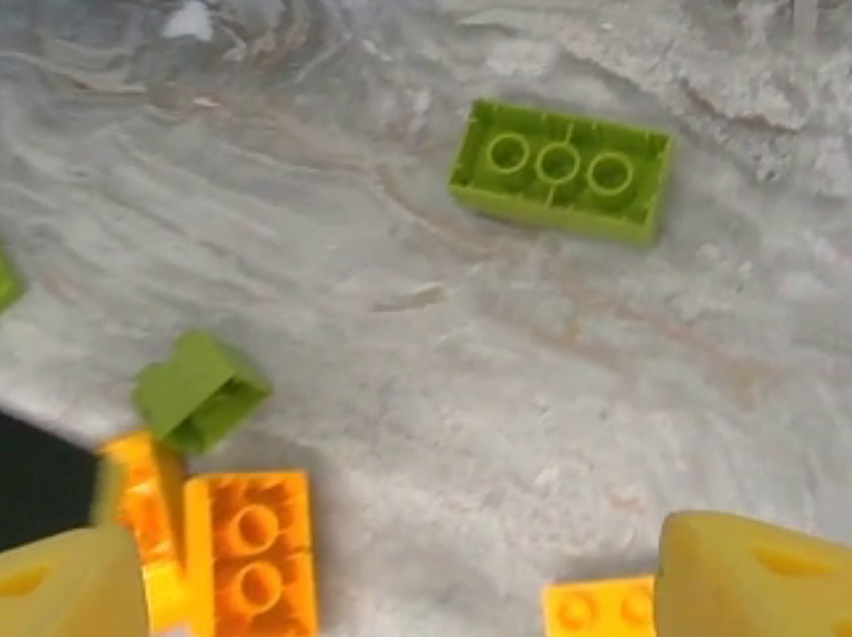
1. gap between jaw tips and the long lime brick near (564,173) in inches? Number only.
9.5
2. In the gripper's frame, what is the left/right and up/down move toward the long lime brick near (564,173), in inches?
right 2.2; down 2.6
